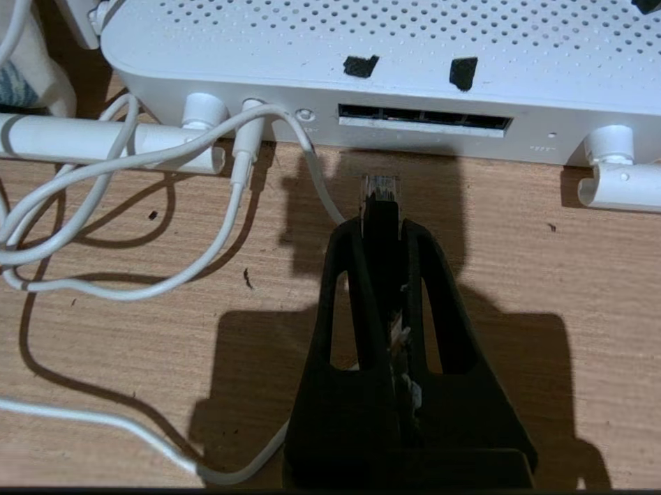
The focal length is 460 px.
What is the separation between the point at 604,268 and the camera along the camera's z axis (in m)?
0.151

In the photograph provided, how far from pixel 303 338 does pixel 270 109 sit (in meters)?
0.075

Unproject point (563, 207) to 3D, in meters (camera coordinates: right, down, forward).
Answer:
(0.082, -0.014, 0.158)

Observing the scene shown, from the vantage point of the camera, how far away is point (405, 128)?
0.502ft

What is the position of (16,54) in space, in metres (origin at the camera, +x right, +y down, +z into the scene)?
(-0.099, -0.061, 0.144)

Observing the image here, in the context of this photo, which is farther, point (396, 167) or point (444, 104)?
point (396, 167)

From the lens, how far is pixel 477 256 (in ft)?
0.506

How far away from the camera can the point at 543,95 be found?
0.133 m

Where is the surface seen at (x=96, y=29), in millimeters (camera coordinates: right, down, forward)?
(-86, -80, 168)

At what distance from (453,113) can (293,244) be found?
0.228 feet

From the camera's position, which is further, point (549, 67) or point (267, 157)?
point (267, 157)

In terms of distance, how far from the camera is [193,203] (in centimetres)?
16.7

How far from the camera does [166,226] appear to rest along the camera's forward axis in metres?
0.165

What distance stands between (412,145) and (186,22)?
0.086 m

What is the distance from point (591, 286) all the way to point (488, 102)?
0.232 feet

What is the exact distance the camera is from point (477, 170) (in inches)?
6.47

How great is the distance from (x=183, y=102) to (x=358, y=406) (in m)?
0.123

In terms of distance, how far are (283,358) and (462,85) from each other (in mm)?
101

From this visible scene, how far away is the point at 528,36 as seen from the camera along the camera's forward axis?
13.9 cm

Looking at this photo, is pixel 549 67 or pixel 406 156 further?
pixel 406 156

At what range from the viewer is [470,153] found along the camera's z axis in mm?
162
